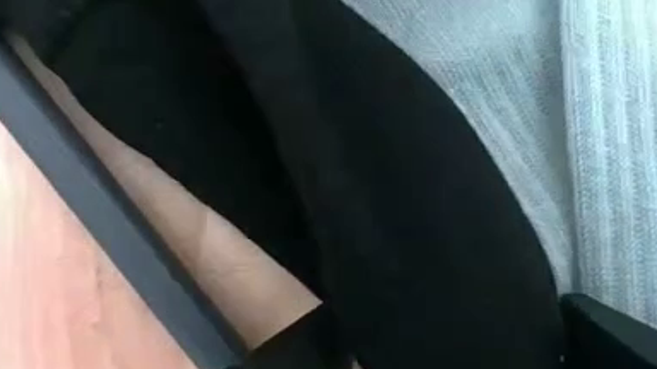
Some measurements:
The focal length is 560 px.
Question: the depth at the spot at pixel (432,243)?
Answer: I'd estimate 9.0 cm.

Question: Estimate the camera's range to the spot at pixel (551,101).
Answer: 9.8 cm.

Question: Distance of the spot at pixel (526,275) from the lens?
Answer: The depth is 9.0 cm.

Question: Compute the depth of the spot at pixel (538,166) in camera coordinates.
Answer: Approximately 9.7 cm.

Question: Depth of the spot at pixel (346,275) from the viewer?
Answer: The spot at pixel (346,275) sits about 9.1 cm away.

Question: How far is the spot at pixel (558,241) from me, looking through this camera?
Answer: About 9.5 cm.

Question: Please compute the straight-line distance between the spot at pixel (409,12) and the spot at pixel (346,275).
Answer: The distance is about 5.0 cm.

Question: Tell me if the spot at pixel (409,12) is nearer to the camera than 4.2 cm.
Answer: Nope.

